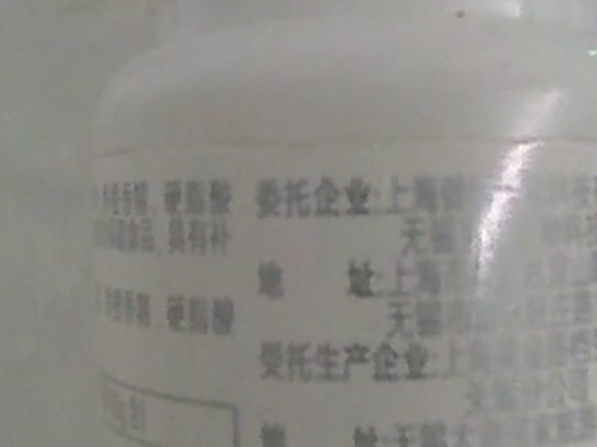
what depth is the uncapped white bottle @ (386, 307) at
About 0.051 meters
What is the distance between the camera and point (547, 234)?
About 0.052 meters
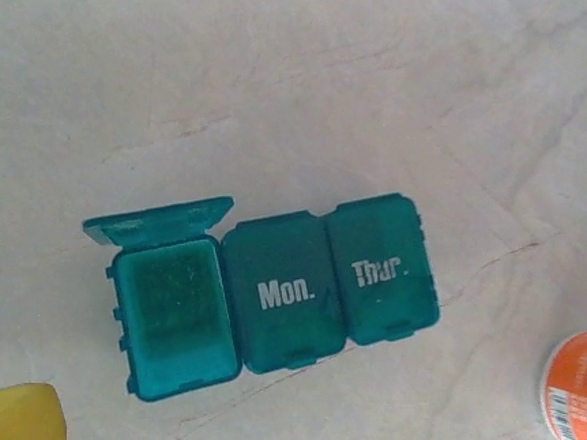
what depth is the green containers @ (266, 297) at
About 0.141 meters
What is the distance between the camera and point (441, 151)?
About 0.184 meters
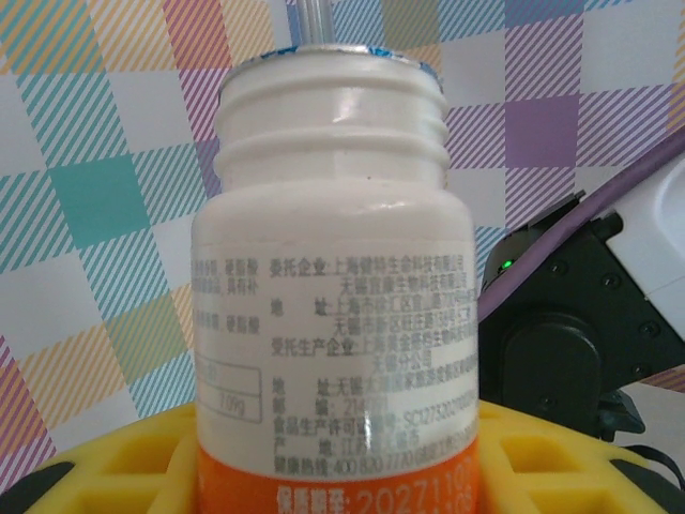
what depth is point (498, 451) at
About 0.064 meters
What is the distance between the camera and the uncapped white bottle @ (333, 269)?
About 0.051 meters
